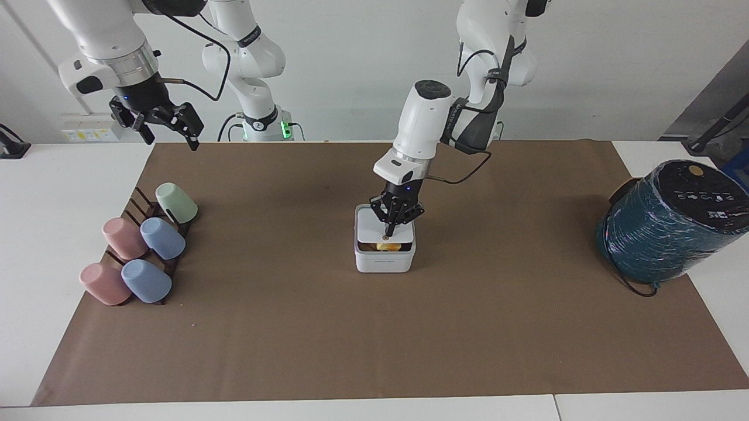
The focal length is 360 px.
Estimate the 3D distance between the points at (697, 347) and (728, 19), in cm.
159.4
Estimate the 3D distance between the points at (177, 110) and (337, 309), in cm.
56.1
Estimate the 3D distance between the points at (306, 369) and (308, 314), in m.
0.125
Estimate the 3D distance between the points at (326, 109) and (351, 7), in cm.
54.2
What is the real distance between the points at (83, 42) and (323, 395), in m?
0.755
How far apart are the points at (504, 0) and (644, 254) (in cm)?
67.9
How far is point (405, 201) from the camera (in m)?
0.787
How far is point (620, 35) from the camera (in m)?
1.629
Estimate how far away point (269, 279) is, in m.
0.943
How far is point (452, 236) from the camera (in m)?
1.029
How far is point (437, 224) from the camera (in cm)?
105.2
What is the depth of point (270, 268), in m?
0.961
